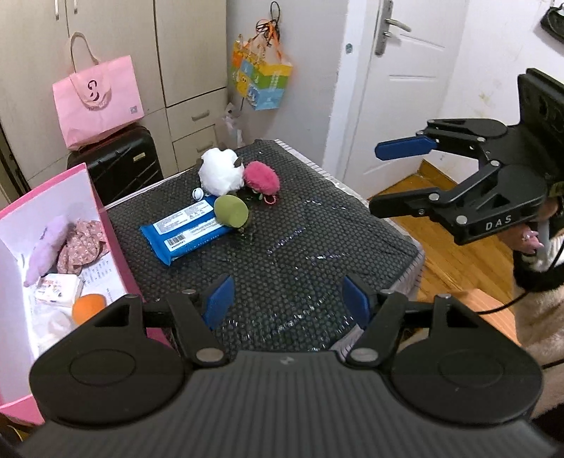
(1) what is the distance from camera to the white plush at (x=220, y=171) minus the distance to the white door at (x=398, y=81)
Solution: -0.525 meters
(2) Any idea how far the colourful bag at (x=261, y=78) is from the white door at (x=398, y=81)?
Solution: 0.562 meters
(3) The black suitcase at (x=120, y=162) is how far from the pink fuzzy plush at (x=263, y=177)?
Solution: 0.663 meters
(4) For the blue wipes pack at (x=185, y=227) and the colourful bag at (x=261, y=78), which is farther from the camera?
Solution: the colourful bag
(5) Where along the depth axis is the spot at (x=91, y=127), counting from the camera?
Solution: 0.673 meters
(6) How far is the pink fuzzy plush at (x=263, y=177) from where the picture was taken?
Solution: 0.398 meters
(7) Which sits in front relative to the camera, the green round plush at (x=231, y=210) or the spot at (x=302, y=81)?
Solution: the green round plush at (x=231, y=210)
